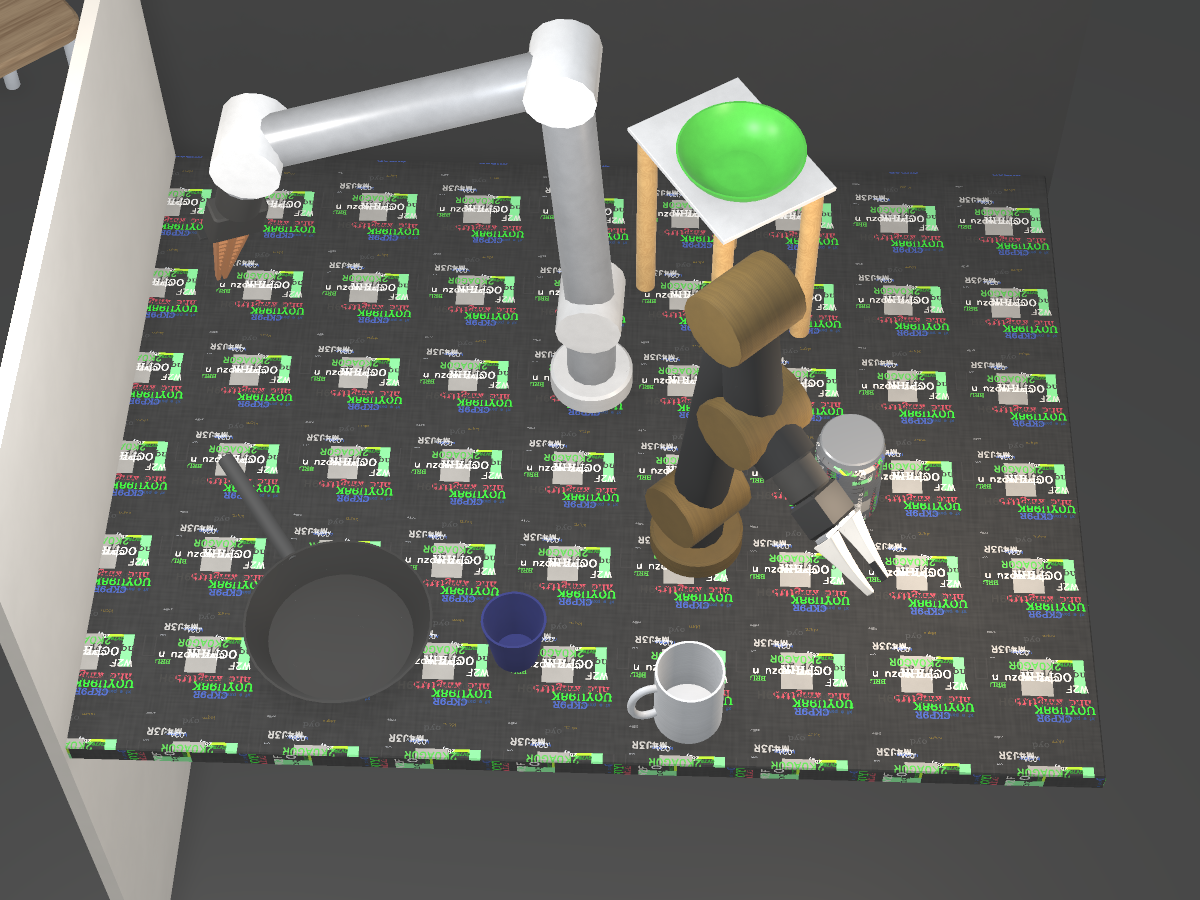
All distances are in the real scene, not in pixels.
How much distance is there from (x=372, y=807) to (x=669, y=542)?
2.907ft

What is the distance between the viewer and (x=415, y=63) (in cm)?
327.8

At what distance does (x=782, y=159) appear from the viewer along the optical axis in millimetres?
3008

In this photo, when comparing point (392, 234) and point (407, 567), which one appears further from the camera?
point (392, 234)

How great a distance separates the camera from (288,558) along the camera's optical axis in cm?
299.5

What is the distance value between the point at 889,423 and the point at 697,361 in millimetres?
280

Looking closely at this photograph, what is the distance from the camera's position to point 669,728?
2.870 metres

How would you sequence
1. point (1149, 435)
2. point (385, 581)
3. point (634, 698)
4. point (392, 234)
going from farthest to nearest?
point (1149, 435), point (392, 234), point (385, 581), point (634, 698)

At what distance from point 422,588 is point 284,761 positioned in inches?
10.98

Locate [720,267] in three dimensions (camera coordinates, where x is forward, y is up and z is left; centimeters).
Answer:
(301.2, 23.7, -15.6)

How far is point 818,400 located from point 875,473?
231mm

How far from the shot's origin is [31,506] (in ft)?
8.869

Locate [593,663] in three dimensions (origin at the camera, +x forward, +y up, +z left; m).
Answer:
(2.954, -0.272, 0.008)

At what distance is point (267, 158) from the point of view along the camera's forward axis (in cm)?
275.6

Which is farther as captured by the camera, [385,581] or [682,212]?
[682,212]

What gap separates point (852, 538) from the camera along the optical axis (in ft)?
8.993

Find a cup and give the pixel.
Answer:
(514, 629)

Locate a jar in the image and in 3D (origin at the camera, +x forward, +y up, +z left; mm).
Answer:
(853, 458), at (2965, -11, -324)

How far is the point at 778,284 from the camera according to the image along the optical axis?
100.69 inches
